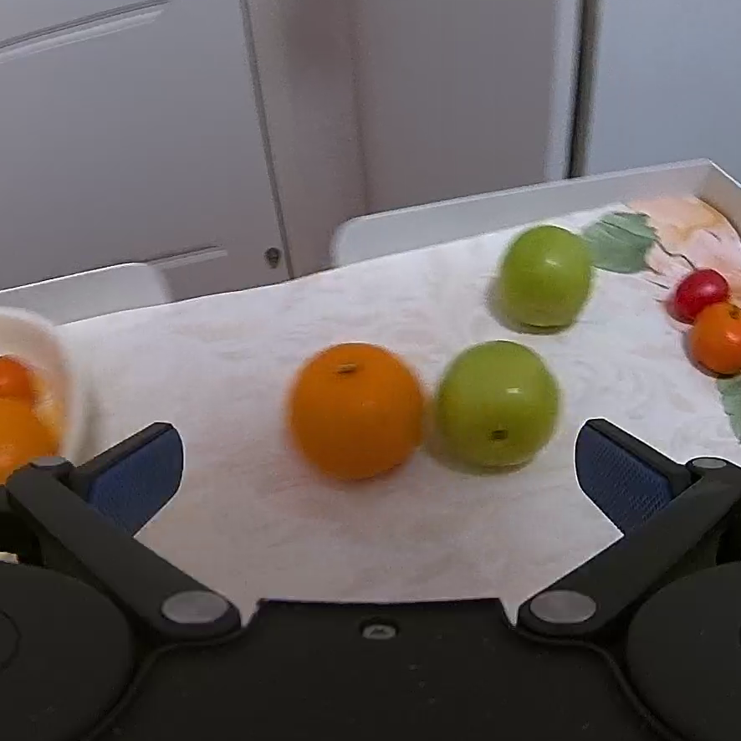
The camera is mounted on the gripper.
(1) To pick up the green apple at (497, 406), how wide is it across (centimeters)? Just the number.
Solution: 5.1
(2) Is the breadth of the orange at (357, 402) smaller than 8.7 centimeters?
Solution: Yes
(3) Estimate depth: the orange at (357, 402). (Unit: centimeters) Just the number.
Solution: 24.8
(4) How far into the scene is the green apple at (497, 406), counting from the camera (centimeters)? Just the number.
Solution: 24.5
